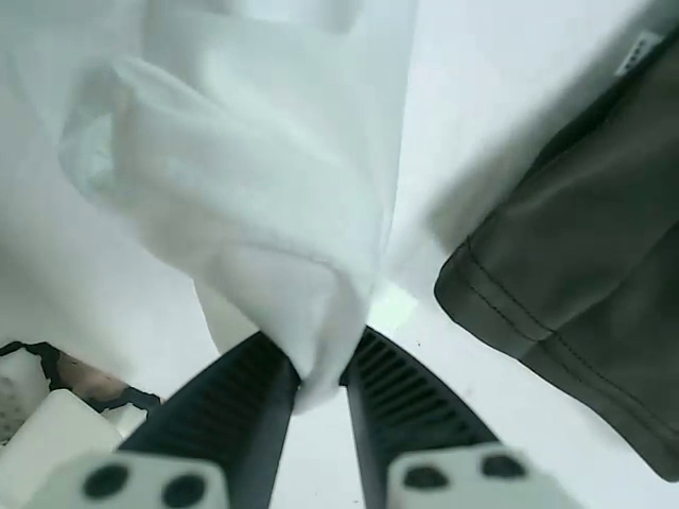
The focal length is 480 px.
Please compare the spot at pixel <292, 129> and the spot at pixel <96, 483> and say which is nearer to the camera.
Answer:
The spot at pixel <96, 483>.
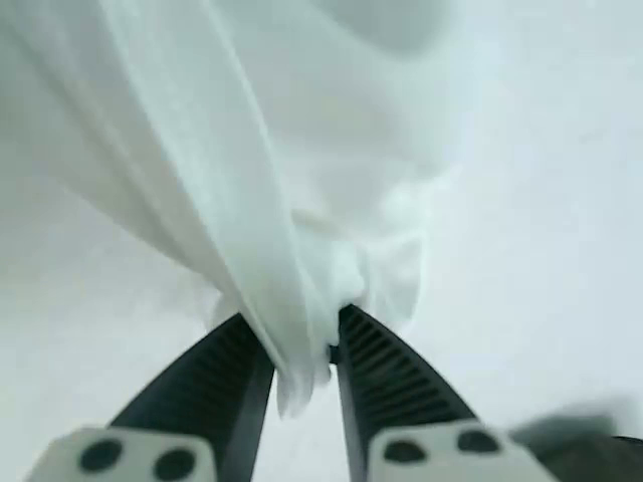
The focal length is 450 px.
Please compare the spot at pixel <577, 405> and the spot at pixel <161, 152> and say which is nearer to the camera.
Answer:
The spot at pixel <161, 152>.
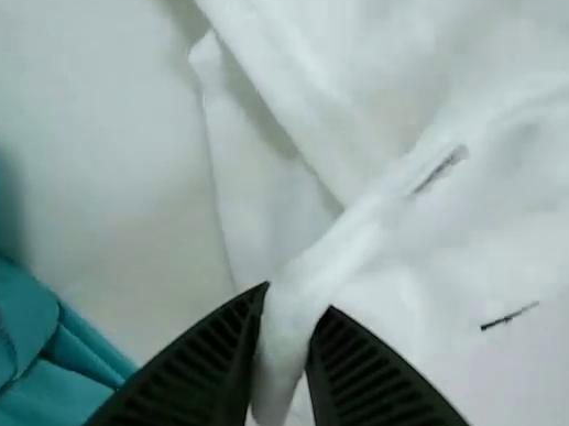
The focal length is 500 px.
Please compare the spot at pixel <228, 32> and the spot at pixel <528, 404> and say which is nearer to the camera.
Answer:
The spot at pixel <228, 32>.
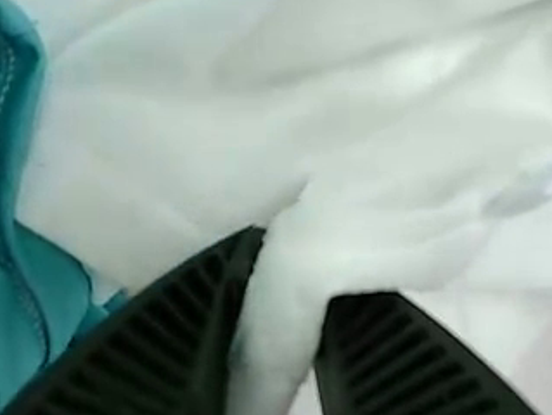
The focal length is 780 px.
Please compare the spot at pixel <208, 329> and the spot at pixel <248, 52> and say which is nearer to the camera.
Answer:
The spot at pixel <208, 329>.
